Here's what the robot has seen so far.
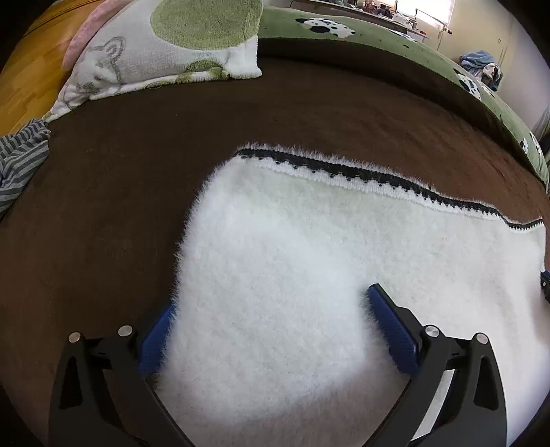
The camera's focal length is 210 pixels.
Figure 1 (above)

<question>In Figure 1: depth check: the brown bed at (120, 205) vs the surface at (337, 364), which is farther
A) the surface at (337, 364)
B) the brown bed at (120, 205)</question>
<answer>B</answer>
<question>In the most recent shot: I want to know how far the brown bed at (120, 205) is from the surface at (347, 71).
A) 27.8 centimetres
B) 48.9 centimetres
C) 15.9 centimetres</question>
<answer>B</answer>
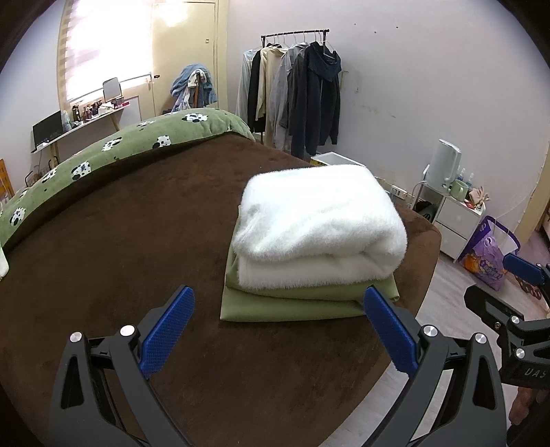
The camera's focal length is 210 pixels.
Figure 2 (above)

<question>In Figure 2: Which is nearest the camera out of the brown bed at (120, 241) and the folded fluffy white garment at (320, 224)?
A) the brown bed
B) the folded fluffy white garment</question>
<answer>B</answer>
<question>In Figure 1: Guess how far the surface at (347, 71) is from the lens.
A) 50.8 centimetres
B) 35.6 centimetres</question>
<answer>B</answer>
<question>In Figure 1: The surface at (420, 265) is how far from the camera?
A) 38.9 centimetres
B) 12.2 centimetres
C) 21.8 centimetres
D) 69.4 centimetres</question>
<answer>B</answer>
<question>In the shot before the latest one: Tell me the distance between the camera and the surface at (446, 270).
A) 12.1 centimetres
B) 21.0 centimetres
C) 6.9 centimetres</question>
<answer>A</answer>
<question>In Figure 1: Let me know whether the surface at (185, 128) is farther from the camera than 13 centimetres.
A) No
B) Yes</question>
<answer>B</answer>
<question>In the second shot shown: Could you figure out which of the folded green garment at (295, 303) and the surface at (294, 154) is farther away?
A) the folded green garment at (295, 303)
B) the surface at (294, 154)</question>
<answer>B</answer>
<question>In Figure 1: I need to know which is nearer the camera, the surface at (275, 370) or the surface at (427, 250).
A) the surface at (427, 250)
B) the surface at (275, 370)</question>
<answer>B</answer>
